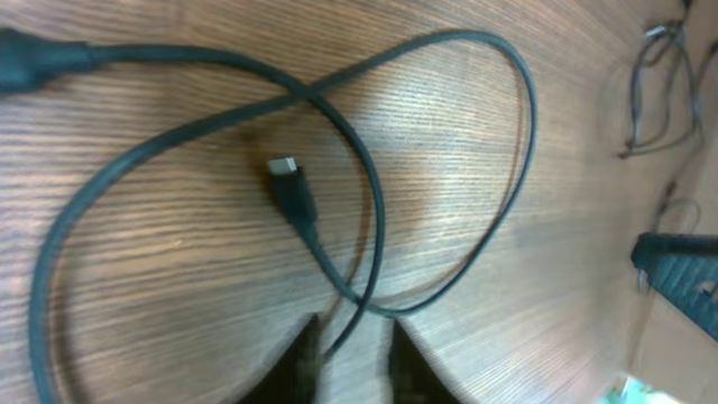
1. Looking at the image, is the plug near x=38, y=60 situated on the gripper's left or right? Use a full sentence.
The side of the gripper that the plug near x=38, y=60 is on is the left.
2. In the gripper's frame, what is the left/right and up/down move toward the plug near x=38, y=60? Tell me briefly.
It's 2.8 in to the left and 2.6 in up.
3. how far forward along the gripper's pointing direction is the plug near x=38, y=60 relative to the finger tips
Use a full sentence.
In the pointing direction, the distance still to close between the jaws and the plug near x=38, y=60 is 0.6 in.
